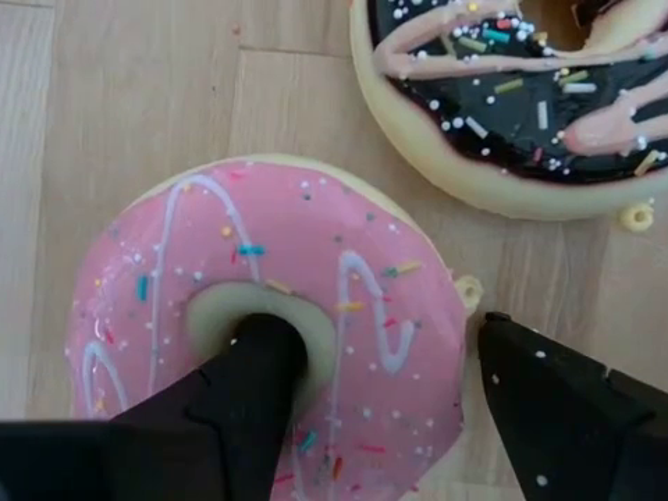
Rotate this image 180 degrees: would the larger brown sprinkled donut at (564, 98) then appear higher than the pink donut at (273, 306)?
A) no
B) yes
A
If you read the photo like a line of Hebrew text, does the larger brown sprinkled donut at (564, 98) come after or before the middle?
A) after
B) before
B
Suppose the pink donut at (273, 306) stays put and the larger brown sprinkled donut at (564, 98) gets nudged away from it. Seen from the camera, does the larger brown sprinkled donut at (564, 98) slide left or right?
A) right
B) left
A
